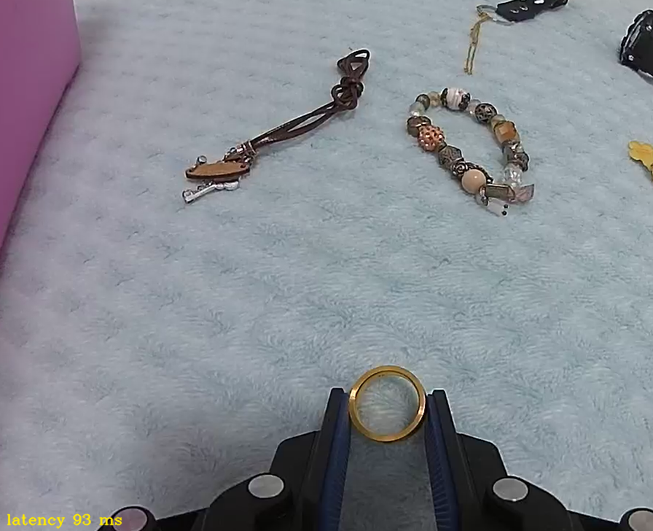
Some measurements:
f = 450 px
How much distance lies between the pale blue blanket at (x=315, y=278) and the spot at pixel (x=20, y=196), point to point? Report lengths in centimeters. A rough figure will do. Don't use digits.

sixteen centimetres

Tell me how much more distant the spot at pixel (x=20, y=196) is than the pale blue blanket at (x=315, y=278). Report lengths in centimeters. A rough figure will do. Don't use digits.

three centimetres

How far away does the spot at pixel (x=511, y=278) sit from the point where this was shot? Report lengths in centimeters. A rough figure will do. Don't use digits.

fifteen centimetres

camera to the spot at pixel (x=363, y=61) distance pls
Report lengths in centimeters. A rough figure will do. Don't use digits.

twenty-two centimetres

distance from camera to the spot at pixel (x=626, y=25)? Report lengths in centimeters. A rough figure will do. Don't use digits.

thirty-one centimetres

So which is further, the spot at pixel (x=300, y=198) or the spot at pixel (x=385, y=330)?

the spot at pixel (x=300, y=198)

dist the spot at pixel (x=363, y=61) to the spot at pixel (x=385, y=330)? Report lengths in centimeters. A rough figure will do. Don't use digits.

sixteen centimetres

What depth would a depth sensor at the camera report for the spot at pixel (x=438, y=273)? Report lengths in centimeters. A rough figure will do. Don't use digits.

fifteen centimetres

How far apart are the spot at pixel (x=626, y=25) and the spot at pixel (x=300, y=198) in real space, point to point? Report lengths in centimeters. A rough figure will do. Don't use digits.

thirty-eight centimetres

